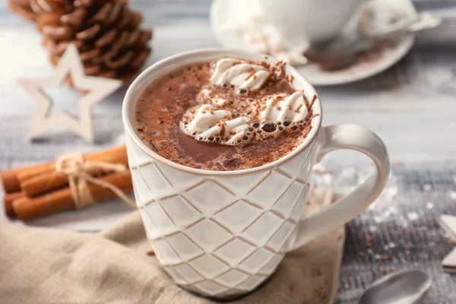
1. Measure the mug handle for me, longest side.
That's around 6.5 centimeters.
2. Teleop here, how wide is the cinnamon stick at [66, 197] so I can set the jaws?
1.1 centimeters wide.
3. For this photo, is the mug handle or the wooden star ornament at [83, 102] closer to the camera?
The mug handle is closest.
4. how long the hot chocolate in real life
I make the hot chocolate about 7.8 centimeters.
